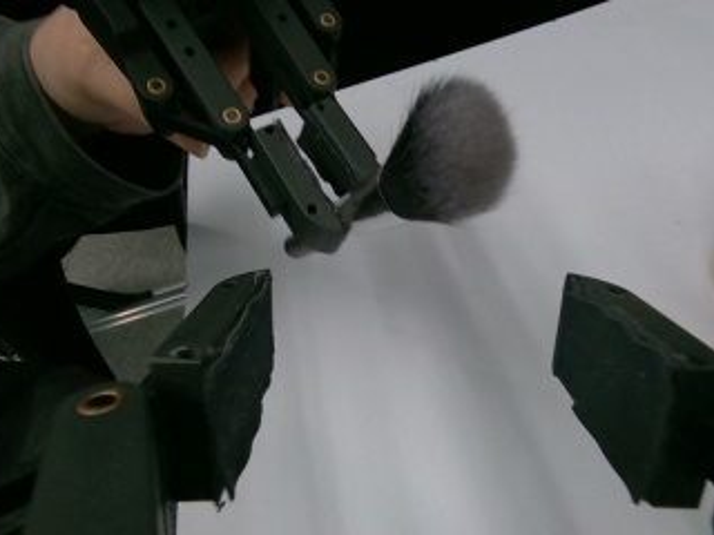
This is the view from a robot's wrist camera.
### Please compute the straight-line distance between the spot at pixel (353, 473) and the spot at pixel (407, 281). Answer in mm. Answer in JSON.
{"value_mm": 115}

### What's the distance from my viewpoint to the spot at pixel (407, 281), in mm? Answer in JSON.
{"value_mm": 289}

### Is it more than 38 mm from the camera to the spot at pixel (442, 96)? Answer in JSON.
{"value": true}

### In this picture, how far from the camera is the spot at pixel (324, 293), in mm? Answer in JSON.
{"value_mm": 300}

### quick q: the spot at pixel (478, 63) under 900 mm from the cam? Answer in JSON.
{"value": true}

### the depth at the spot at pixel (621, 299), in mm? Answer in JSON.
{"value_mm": 84}

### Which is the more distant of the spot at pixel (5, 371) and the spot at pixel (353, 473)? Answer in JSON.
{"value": "spot at pixel (5, 371)"}

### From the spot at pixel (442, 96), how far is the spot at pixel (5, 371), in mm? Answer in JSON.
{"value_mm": 409}

